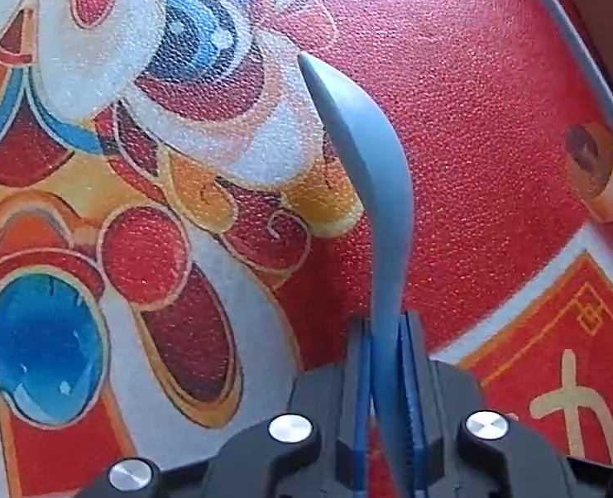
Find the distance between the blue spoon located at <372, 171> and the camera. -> 113 millimetres
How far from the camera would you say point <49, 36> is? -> 143 millimetres
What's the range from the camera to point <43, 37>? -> 142 millimetres
